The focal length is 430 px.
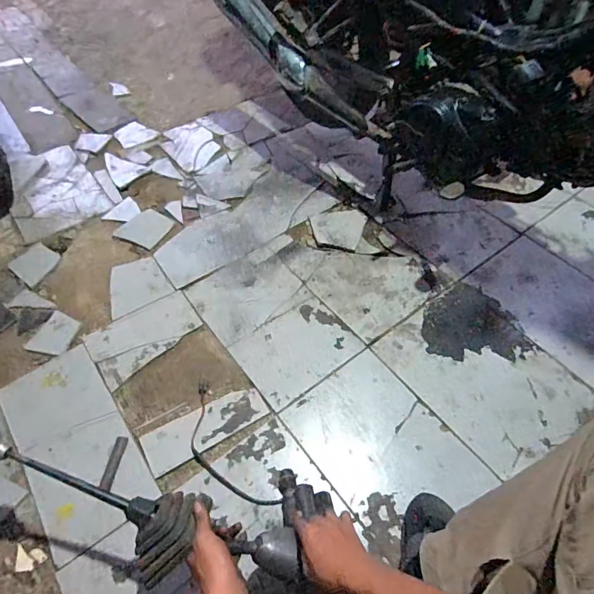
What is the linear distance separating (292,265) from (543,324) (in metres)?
0.587

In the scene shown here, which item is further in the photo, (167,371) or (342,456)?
(167,371)

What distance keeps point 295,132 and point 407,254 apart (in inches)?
22.16

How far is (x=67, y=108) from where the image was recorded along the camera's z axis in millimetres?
1428

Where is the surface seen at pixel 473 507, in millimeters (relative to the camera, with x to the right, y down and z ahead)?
(243, 291, 588)

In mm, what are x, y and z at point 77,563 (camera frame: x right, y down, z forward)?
(-356, 434, 692)

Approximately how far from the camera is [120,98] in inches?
57.89

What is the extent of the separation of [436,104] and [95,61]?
134.1 cm

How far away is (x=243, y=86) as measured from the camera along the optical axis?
1505mm

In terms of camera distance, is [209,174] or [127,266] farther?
[209,174]

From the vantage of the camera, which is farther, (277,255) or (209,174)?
(209,174)

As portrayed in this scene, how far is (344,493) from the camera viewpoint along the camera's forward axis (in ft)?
2.459

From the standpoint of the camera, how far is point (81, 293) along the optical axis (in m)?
1.014

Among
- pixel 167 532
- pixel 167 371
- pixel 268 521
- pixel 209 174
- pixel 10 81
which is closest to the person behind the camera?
pixel 167 532

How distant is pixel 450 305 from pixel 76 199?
40.61 inches

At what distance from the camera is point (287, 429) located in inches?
32.52

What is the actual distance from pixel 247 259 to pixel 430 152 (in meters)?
0.494

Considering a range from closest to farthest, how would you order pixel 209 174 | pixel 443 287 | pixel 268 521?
pixel 268 521 < pixel 443 287 < pixel 209 174

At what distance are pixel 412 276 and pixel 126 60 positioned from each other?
132.7cm

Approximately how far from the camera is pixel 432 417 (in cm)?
83.2

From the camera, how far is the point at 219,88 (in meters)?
1.521

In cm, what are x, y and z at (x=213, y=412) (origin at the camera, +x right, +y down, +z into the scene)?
(-16.7, 22.9, 84.6)

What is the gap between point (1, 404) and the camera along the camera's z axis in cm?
84.4
